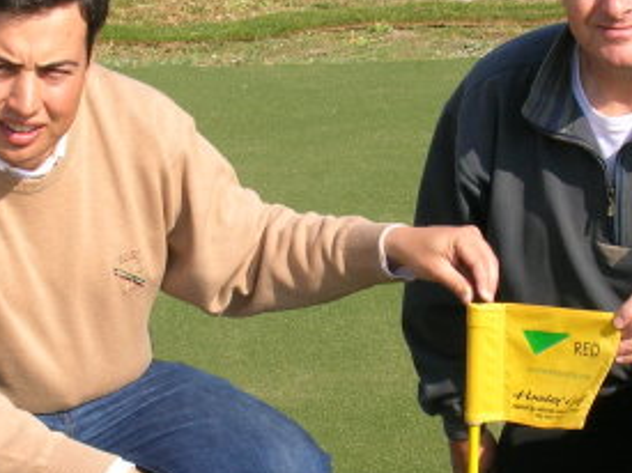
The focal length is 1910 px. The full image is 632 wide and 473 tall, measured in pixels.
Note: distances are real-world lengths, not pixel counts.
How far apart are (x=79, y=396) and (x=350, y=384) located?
4.32 ft

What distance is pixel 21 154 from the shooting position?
2.84m

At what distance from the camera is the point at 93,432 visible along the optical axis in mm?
3040

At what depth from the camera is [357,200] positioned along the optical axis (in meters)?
5.74

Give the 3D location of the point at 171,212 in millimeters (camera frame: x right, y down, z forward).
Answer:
(-232, -39, 3054)

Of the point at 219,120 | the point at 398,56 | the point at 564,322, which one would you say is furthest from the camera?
the point at 398,56

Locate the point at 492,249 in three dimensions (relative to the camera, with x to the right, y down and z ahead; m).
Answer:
(0.29, 0.02, 3.12)

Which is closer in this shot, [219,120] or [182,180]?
[182,180]

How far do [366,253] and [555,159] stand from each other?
13.6 inches

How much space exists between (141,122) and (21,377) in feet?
1.45

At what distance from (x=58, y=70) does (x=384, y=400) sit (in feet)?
5.33

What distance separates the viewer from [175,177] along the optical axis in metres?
3.02

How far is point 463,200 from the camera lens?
313cm

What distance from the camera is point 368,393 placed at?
4.22 meters

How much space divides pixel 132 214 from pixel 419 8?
256 inches

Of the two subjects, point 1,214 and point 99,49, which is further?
point 99,49

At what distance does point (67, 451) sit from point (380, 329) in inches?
80.4

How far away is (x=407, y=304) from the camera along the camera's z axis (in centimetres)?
322

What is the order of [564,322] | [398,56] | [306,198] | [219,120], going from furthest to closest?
[398,56] > [219,120] > [306,198] > [564,322]

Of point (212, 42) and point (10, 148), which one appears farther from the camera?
point (212, 42)

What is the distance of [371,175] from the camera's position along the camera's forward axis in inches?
237

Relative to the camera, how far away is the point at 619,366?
311cm

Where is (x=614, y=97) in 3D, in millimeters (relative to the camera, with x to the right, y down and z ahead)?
(479, -223, 3071)
